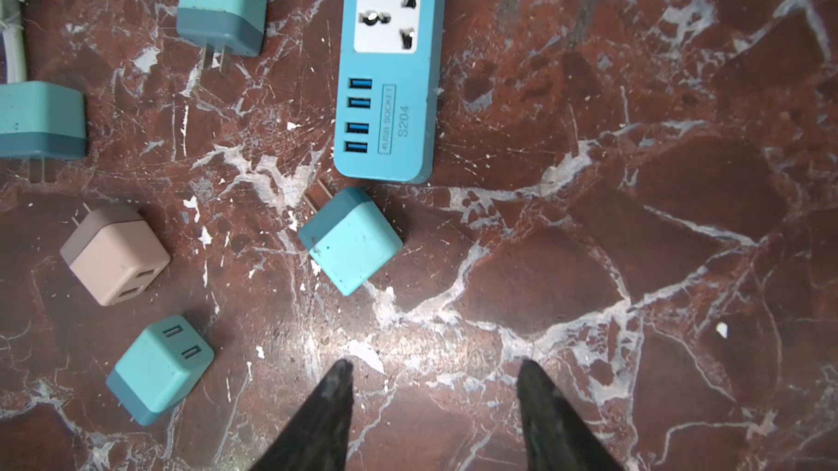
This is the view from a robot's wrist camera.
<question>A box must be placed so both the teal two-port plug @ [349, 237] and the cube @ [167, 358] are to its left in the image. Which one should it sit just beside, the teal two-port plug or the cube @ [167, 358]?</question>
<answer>the teal two-port plug</answer>
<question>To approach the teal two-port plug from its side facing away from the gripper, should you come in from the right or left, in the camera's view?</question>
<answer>left</answer>
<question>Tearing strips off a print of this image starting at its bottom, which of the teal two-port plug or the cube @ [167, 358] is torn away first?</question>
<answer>the cube</answer>
